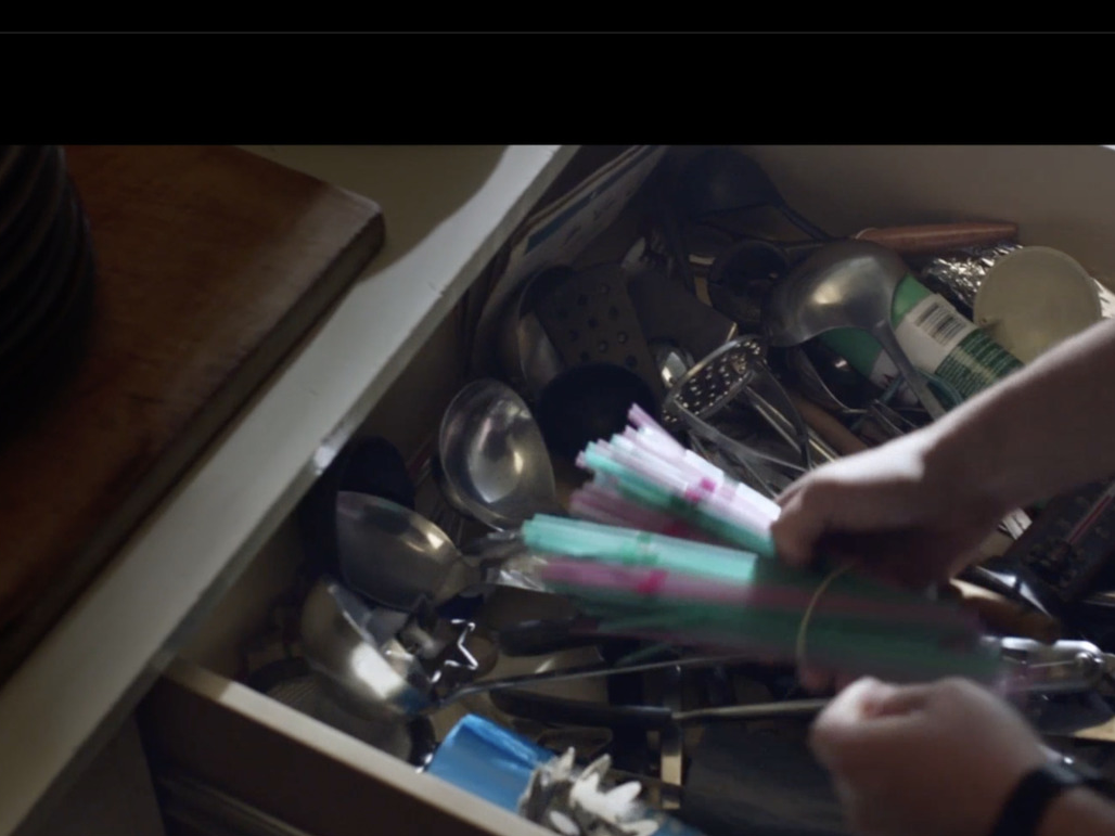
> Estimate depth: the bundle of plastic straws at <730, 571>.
73.9 centimetres
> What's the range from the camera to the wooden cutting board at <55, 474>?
65.8 centimetres
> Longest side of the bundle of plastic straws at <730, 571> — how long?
20.5 centimetres
